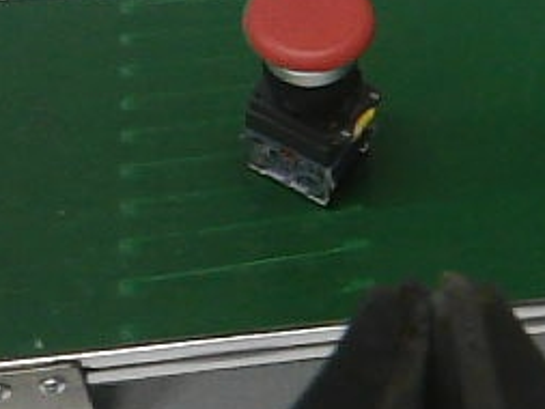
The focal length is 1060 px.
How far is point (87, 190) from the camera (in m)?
0.352
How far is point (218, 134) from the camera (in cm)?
37.1
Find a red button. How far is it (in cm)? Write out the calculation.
Position in the image: (309, 22)
Edge pixels: (244, 21), (373, 21)
Apparent size = 373 - 244 = 129 px
Actual size ≈ 3.9 cm
Distance = focal length · actual size / apparent size = 1060 · 3.9 / 129 = 32.0 cm
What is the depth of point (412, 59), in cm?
40.1
